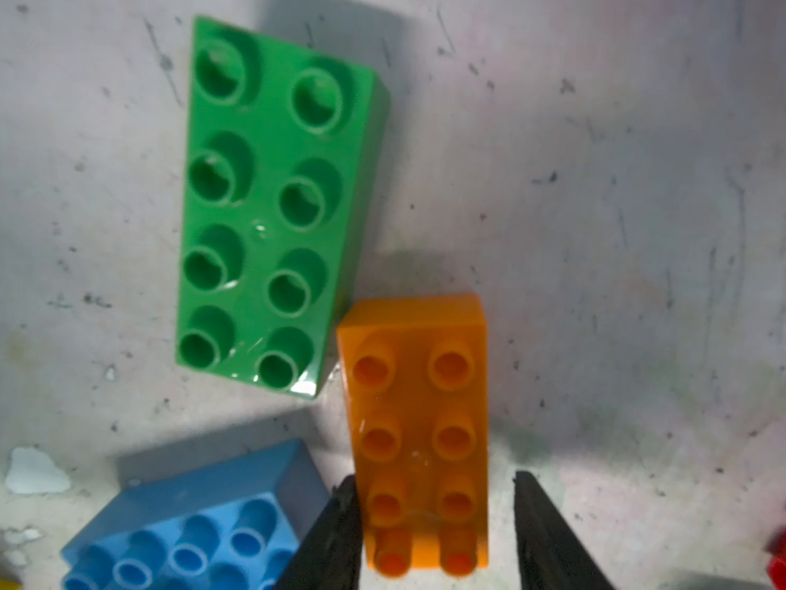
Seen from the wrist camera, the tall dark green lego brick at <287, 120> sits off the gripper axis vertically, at eight centimetres up.
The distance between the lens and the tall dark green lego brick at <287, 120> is six centimetres.
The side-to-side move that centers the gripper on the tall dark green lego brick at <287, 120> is three centimetres to the left.
